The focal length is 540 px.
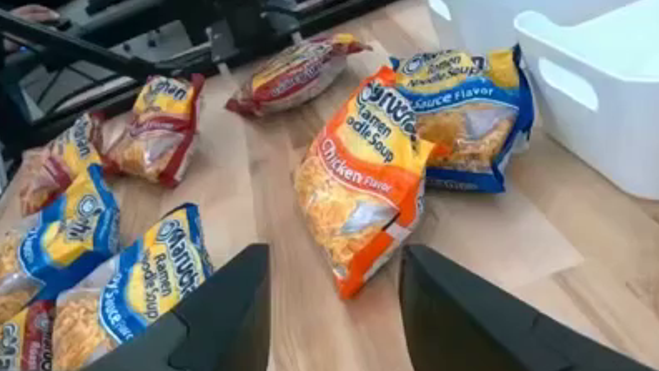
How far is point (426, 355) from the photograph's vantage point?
0.302ft

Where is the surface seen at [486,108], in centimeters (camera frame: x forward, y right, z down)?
(35.4, 10.0, -4.9)

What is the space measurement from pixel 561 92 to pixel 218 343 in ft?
1.042

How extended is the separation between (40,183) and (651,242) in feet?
1.744

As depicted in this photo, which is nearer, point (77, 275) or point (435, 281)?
point (435, 281)

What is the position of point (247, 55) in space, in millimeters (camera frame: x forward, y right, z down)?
(752, -117, -183)

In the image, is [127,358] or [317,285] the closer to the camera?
[127,358]

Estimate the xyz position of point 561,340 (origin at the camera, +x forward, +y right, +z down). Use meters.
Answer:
(0.070, 0.029, 0.019)

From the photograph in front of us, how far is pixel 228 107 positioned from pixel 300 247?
0.274m

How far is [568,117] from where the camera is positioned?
13.49 inches

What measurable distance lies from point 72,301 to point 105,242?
0.086m

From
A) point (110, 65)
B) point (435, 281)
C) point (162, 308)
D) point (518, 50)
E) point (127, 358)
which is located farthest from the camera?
point (110, 65)

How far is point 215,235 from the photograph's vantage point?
406mm

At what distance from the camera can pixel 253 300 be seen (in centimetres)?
8.0

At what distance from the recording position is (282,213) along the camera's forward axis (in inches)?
15.84

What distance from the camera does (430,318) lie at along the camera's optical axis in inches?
3.53

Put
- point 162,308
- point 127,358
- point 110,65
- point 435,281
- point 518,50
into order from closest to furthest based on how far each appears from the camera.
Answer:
1. point 127,358
2. point 435,281
3. point 162,308
4. point 518,50
5. point 110,65

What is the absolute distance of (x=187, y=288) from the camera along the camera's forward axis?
307mm

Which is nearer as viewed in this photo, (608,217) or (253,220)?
(608,217)

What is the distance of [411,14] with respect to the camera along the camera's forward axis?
702 mm

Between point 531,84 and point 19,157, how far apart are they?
2.213 ft

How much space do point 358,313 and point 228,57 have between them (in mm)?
526

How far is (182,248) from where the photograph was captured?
330 mm
